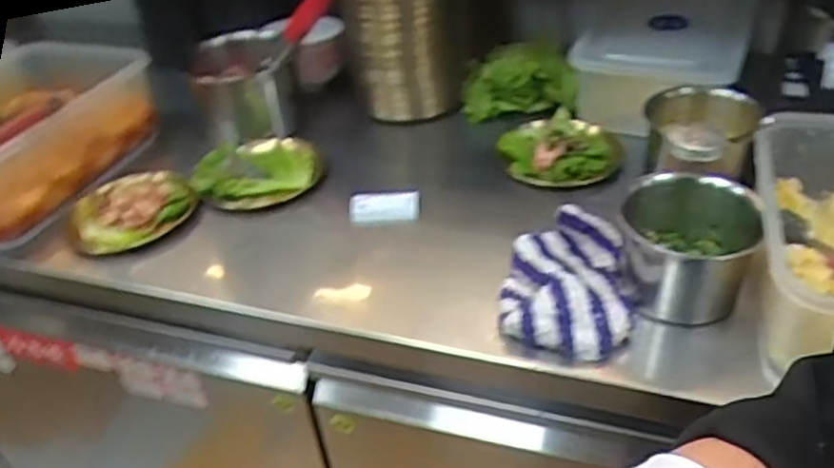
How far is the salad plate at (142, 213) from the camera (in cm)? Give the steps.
Edge pixels: (71, 239), (193, 189)
Actual size ≈ 17.1 cm
Apparent size = √((193 - 71)² + (239 - 189)²) = 132 px
Focal length ≈ 680 px
Depth = focal length · actual size / apparent size = 680 · 17.1 / 132 = 88.1 cm
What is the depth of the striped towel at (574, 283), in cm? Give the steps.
Edge pixels: (573, 204), (573, 361)
Actual size ≈ 16.3 cm
Apparent size = 361 - 204 = 157 px
Depth = focal length · actual size / apparent size = 680 · 16.3 / 157 = 70.6 cm
